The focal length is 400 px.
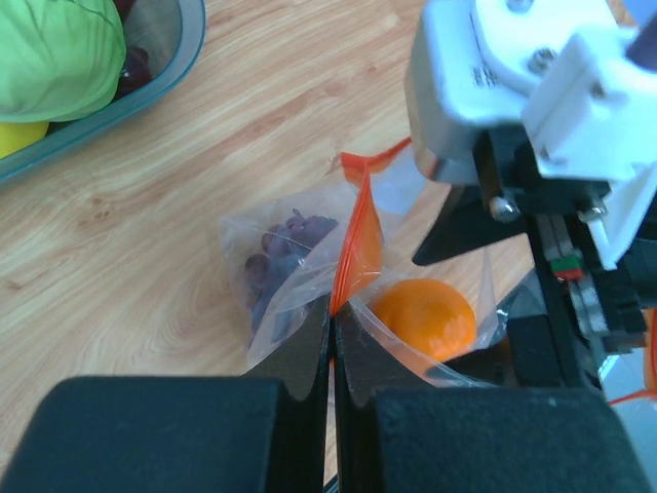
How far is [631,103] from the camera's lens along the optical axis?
0.243 feet

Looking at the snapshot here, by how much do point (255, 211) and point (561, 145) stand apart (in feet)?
0.903

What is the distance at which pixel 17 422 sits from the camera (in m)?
0.258

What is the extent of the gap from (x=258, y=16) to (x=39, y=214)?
24.9 centimetres

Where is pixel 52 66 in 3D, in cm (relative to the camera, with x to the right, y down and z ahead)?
(-13.7, -8.9, 19.1)

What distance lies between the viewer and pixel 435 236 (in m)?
0.223

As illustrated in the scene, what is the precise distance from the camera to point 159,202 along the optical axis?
310 mm

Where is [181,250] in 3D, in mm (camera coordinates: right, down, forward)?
(-119, 0, 309)

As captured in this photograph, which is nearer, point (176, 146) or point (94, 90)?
point (94, 90)

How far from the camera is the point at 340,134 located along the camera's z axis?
0.371m

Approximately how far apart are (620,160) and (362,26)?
1.237 ft

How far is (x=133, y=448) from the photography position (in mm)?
30

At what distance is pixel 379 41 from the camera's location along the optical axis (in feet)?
1.322

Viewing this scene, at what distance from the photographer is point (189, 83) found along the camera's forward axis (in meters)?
0.333

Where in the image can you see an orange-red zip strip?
[355,235]

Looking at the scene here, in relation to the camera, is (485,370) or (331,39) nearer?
(485,370)

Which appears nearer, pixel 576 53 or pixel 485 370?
pixel 576 53

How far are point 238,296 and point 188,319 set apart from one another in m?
0.041
